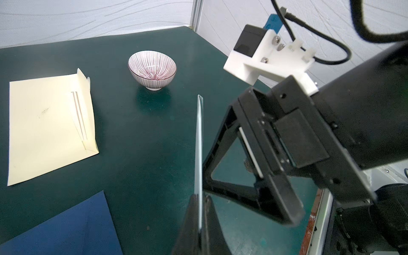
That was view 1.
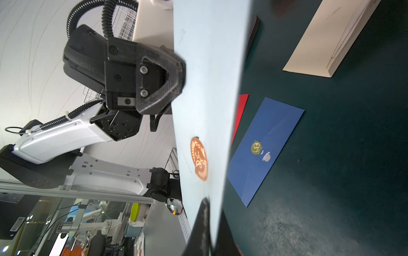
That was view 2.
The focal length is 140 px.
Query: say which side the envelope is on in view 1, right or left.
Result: left
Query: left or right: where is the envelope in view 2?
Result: right
